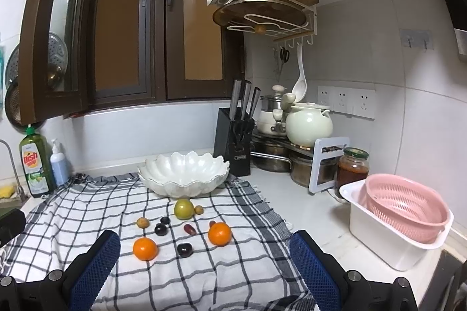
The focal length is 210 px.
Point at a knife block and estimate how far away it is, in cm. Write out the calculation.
Location: (232, 134)
Edges: (230, 173), (235, 118)
Size in pixels = sqrt((235 - 230)^2 + (173 - 118)^2) = 55 px
Real size: about 18.6 cm
Distance = focal length * real size / size in pixels = 210 * 18.6 / 55 = 71.0 cm
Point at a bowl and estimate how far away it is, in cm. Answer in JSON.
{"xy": [178, 175], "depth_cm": 71.0}
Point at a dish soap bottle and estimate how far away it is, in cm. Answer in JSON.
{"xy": [58, 159], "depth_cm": 59.6}
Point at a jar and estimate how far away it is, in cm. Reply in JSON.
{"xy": [353, 165], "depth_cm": 47.1}
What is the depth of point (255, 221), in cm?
45.8
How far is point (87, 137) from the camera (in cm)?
67.3
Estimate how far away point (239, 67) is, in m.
0.84
